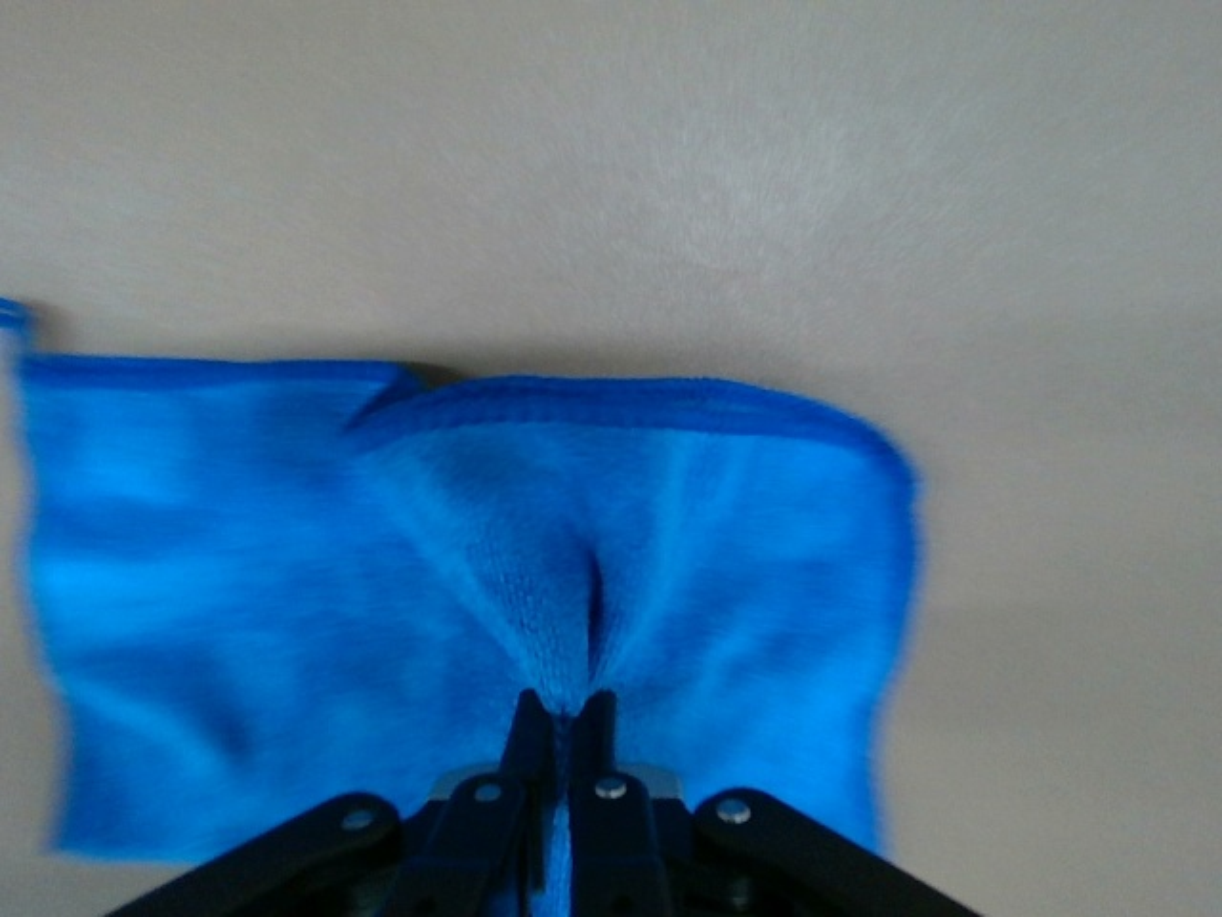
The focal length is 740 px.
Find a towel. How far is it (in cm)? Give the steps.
Location: (308, 574)
Opposite edges: (27, 577), (891, 669)
Span in the image = sqrt((891 - 27)**2 + (669 - 577)**2) = 869 px
Real span ~ 21.7 cm
Depth = focal length * real span / span in the image = 740 * 21.7 / 869 = 18.5 cm
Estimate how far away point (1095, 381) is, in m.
0.180
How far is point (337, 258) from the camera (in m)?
0.175
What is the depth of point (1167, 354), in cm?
17.9
